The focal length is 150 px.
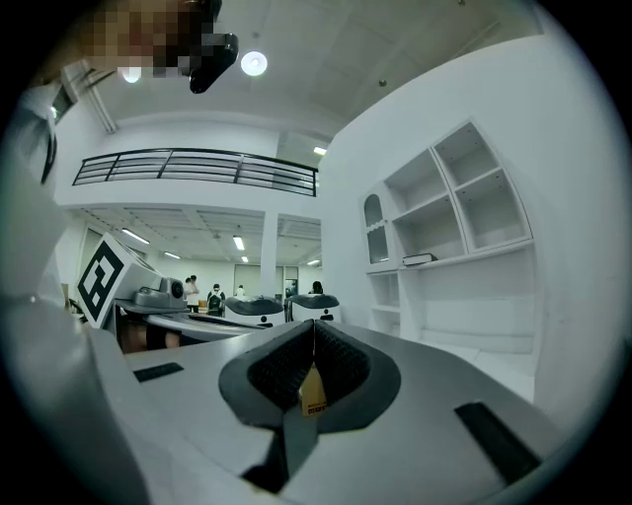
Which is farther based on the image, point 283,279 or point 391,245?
point 283,279

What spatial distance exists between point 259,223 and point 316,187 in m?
1.45

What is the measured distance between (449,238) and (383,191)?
0.54 metres

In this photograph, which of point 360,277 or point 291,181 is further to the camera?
point 291,181

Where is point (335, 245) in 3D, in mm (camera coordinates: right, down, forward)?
(258, -75, 2072)

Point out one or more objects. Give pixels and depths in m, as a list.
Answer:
- book (419, 258): 0.716 m

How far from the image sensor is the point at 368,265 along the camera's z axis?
1073 mm

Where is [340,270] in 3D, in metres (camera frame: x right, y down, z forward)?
(0.302, 0.263, 1.908)

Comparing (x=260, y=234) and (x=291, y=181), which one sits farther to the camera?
(x=260, y=234)

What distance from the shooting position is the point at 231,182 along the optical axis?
7.297ft

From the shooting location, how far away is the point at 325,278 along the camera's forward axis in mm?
2304

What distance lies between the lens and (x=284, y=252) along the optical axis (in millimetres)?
4716

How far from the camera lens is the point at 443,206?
681 millimetres

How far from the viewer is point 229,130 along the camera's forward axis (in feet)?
8.51

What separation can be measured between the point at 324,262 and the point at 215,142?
3397 millimetres

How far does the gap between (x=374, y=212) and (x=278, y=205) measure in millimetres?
1791

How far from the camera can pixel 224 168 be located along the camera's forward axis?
237.7cm

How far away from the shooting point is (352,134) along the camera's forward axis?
1.77 m
